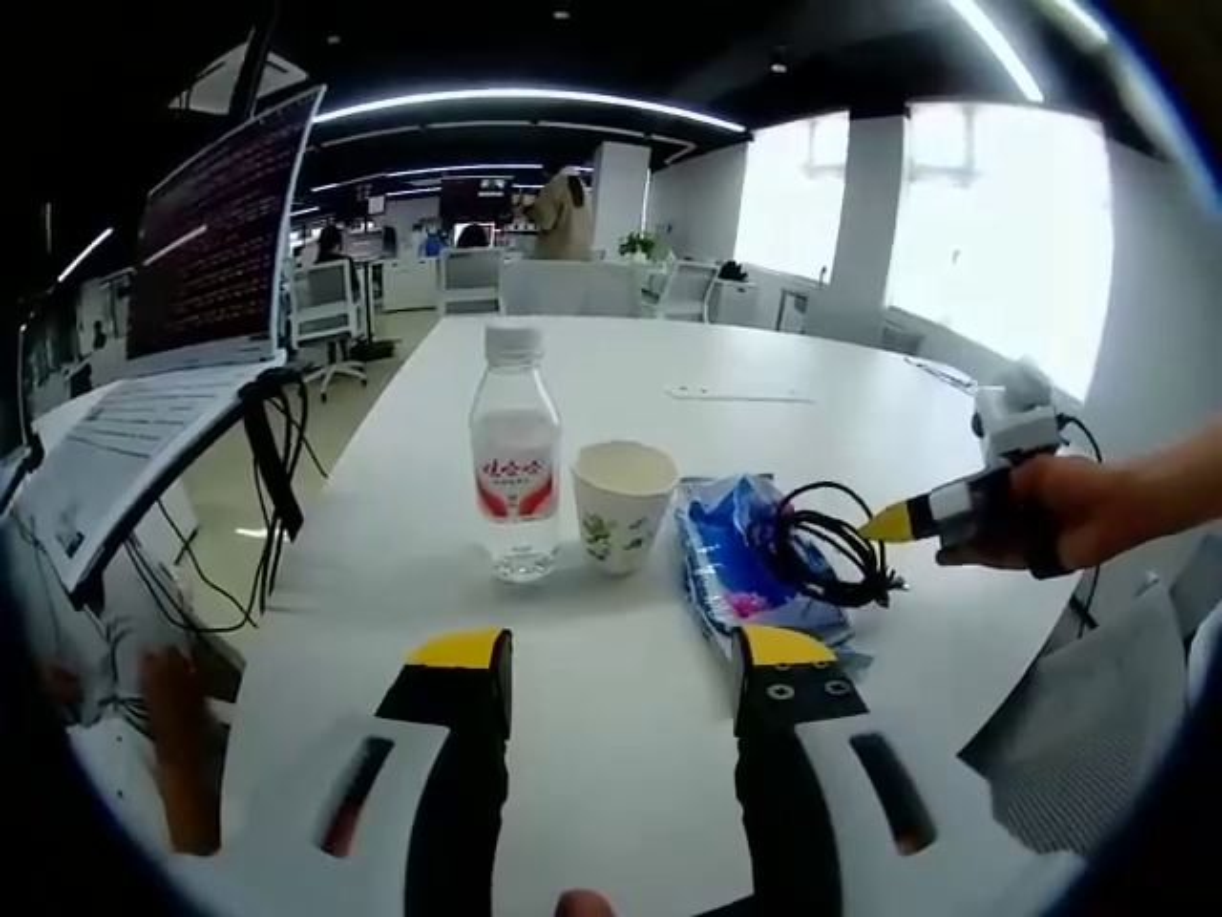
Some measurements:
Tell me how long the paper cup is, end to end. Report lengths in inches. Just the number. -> 3.8
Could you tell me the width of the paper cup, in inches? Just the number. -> 2.3
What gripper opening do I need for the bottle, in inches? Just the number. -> 1.9
